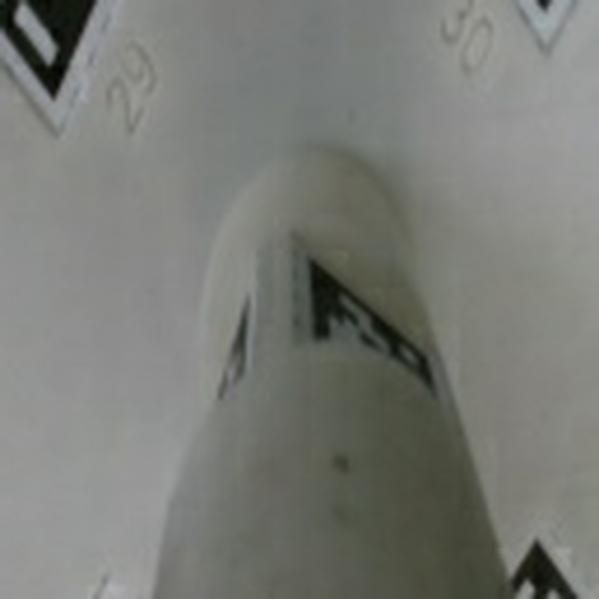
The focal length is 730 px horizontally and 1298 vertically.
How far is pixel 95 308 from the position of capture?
0.14 meters

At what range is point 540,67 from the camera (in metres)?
0.13

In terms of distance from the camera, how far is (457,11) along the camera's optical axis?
0.13 m

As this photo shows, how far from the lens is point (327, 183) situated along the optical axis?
13.3 cm

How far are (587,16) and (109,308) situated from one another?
9.2 centimetres

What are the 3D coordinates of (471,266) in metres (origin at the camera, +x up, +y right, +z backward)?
(0.003, 0.033, -0.140)

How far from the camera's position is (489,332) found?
14.3 cm

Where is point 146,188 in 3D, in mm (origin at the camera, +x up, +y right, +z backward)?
(12, -29, -136)

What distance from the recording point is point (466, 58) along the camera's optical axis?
13.3 cm

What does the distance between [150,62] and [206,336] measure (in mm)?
30

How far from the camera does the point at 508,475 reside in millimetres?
149

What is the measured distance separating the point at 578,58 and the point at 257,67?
0.187 ft

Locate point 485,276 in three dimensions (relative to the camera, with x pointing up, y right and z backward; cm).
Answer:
(0.2, 3.5, -14.1)

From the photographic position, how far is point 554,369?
14.5 centimetres

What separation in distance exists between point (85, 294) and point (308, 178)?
45 millimetres

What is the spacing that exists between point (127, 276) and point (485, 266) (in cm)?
6.8

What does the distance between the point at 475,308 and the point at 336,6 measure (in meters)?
0.04

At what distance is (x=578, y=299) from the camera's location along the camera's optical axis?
5.58 inches
